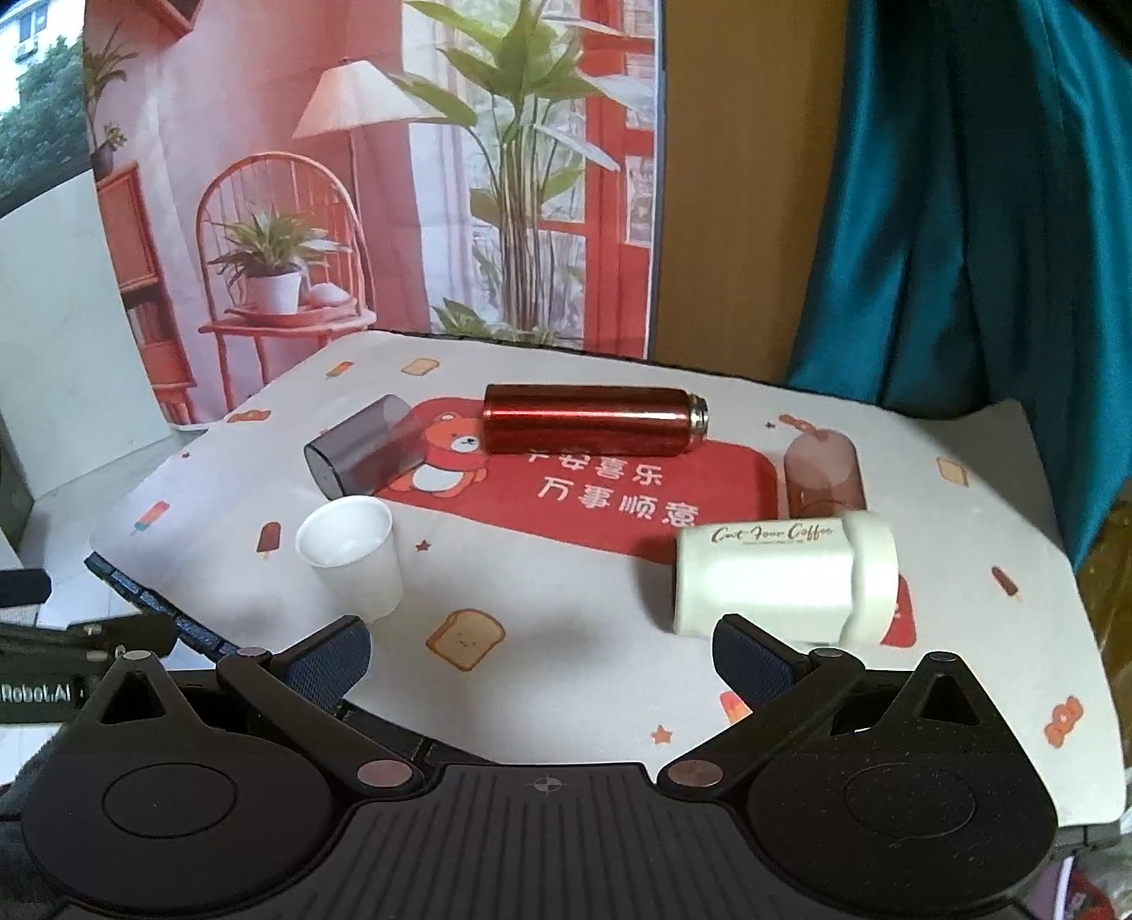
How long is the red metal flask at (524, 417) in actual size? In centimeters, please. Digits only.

19.9

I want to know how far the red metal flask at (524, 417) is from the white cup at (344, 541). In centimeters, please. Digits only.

19.3

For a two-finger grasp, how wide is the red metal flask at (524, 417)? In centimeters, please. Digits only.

6.3

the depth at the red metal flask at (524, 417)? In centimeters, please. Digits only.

46.0

